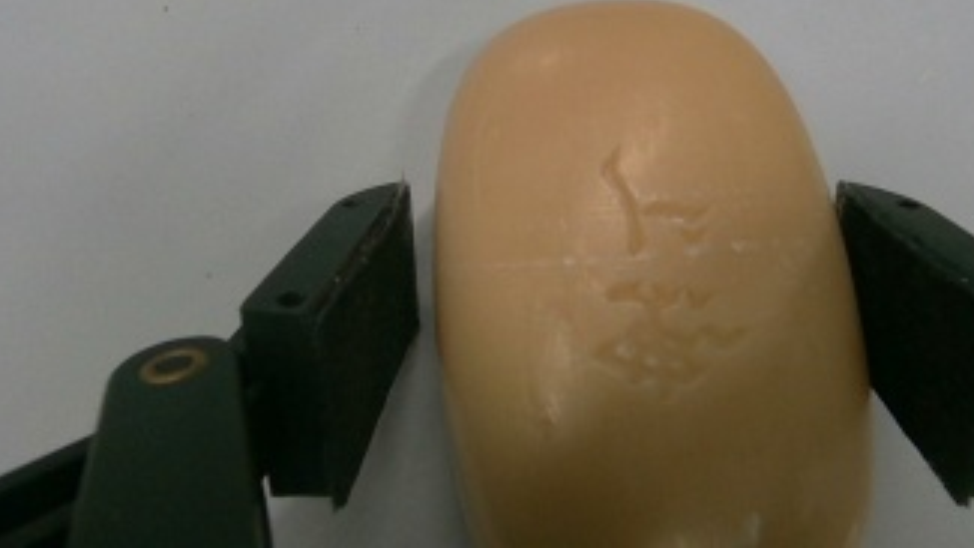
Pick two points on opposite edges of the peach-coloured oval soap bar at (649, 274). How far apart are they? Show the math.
Physical size ≈ 5.2 cm
Edge pixels: (436, 274), (846, 274)
Apparent size = 846 - 436 = 410 px
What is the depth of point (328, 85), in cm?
11.7
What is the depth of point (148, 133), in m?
0.113
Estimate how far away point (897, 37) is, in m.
0.123
